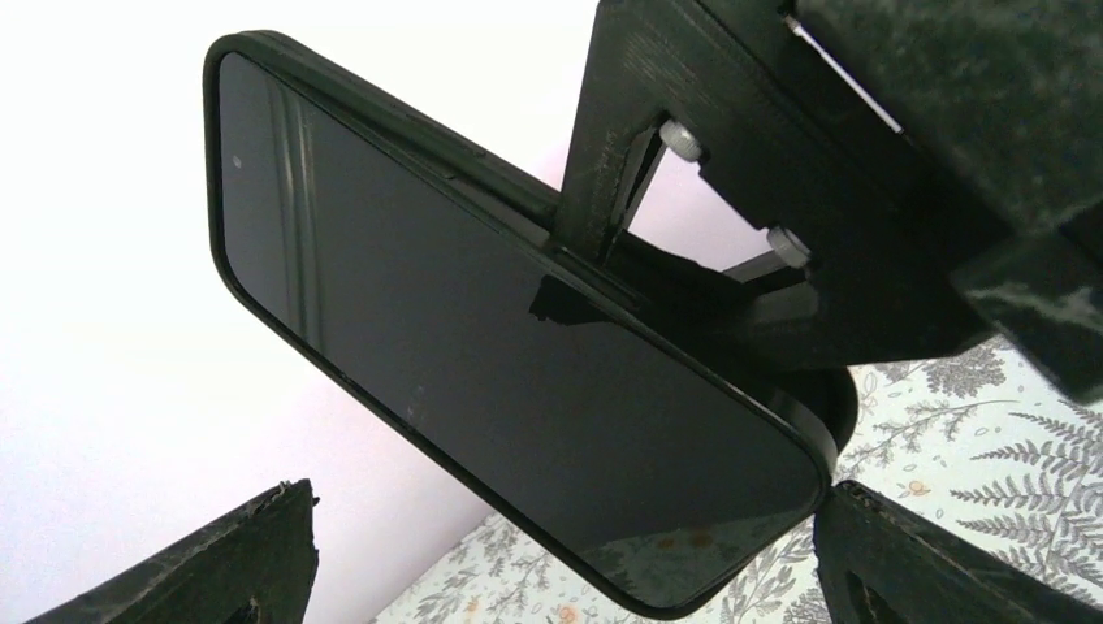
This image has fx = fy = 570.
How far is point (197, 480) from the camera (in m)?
0.42
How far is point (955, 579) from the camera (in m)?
0.06
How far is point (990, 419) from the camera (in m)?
0.38
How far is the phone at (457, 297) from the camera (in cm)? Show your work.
Real size ≈ 14.6 cm
Opposite edges: (206, 100), (769, 542)
Apparent size = sqrt((769 - 206)^2 + (542 - 100)^2) = 716 px
Distance = focal length * real size / apparent size = 570 * 14.6 / 716 = 11.6 cm
